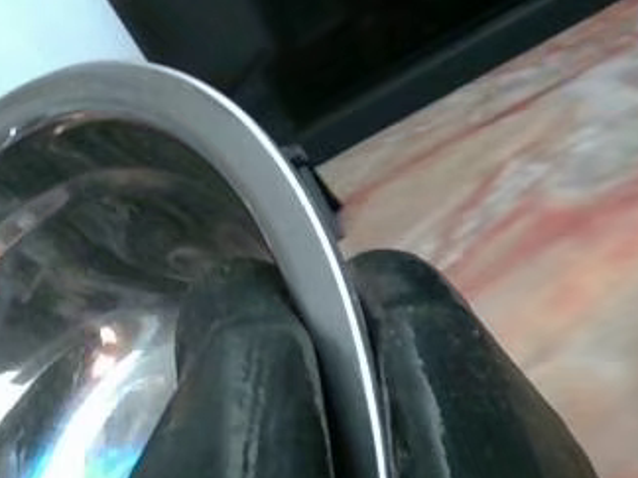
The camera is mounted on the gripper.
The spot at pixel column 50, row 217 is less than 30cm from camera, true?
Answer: Yes.
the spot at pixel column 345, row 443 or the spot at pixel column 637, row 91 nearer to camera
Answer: spot at pixel column 345, row 443
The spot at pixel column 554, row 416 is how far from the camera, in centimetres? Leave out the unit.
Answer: 6.6
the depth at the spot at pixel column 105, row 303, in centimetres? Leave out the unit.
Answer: 15.9
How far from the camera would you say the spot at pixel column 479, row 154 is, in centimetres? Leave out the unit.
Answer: 54.5
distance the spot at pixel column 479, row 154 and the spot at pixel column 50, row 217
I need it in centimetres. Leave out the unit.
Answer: 42.8
